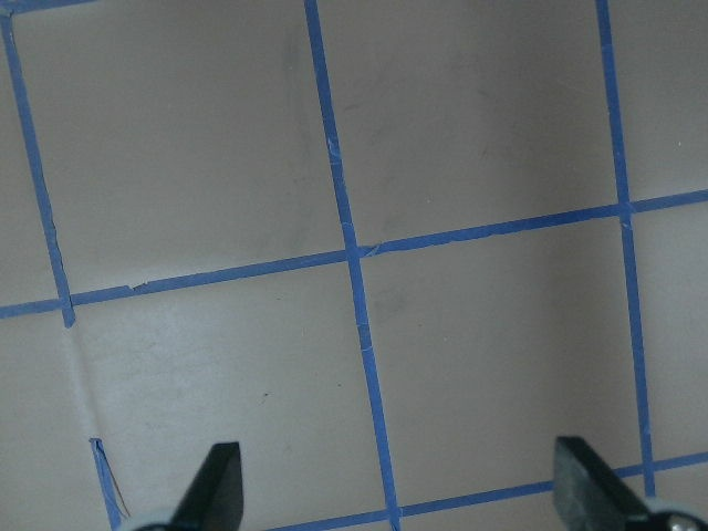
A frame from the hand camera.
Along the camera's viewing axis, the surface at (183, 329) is 44.3 cm out.
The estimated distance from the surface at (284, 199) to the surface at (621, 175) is 28.9 cm.
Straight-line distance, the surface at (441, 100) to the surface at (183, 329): 29.3 cm.
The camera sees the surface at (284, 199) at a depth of 43.3 cm.
